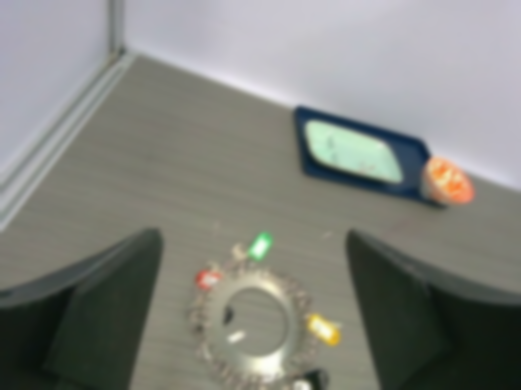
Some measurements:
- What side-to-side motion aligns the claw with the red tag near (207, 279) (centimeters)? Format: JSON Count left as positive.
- {"left_cm": 6.4}
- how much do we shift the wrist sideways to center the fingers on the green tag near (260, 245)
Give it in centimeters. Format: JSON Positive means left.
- {"left_cm": -0.3}
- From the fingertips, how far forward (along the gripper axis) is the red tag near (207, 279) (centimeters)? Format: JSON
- {"answer_cm": 10.0}
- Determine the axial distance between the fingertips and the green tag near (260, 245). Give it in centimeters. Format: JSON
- {"answer_cm": 16.3}
